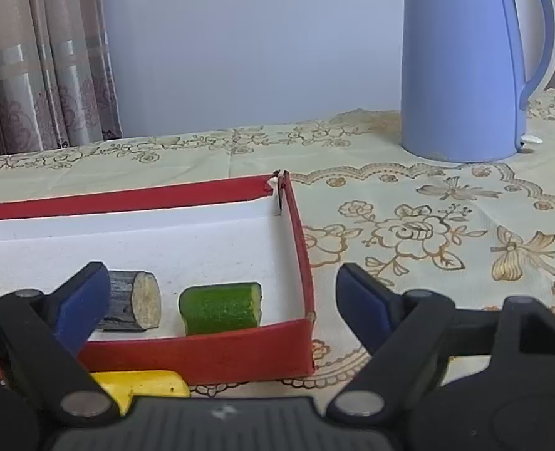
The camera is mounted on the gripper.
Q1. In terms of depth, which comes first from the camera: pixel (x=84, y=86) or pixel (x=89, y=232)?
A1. pixel (x=89, y=232)

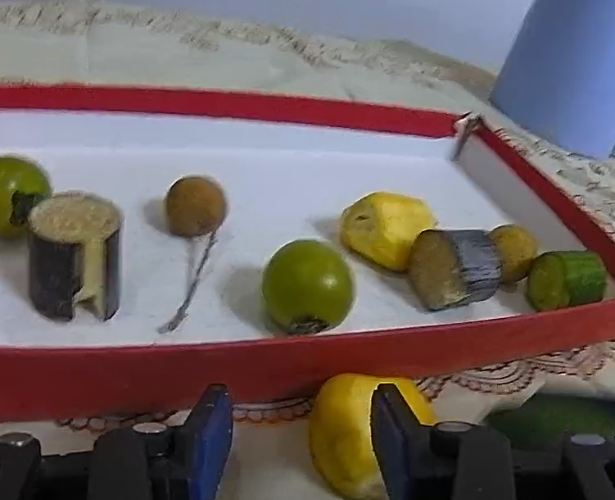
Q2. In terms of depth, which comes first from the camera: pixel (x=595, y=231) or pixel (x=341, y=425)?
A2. pixel (x=341, y=425)

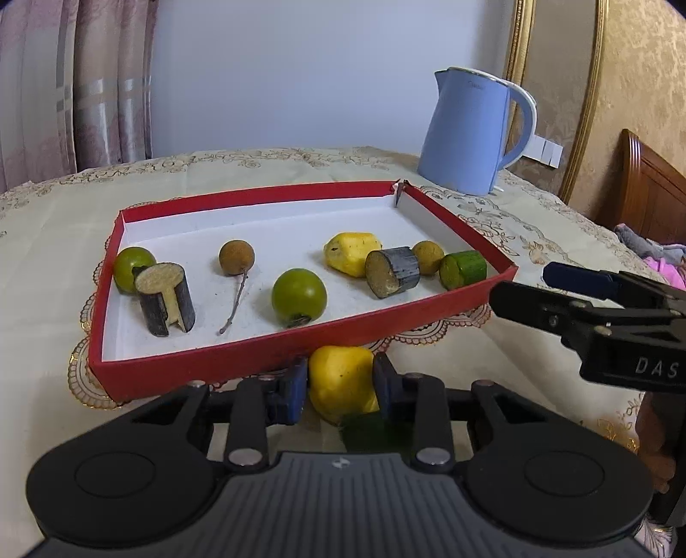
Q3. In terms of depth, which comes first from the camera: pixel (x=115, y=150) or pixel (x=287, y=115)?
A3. pixel (x=115, y=150)

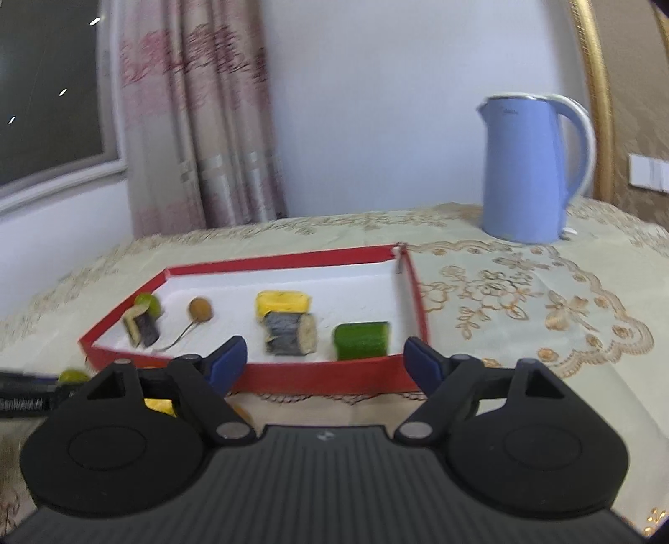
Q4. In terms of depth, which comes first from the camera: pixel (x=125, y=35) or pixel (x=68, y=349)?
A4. pixel (x=68, y=349)

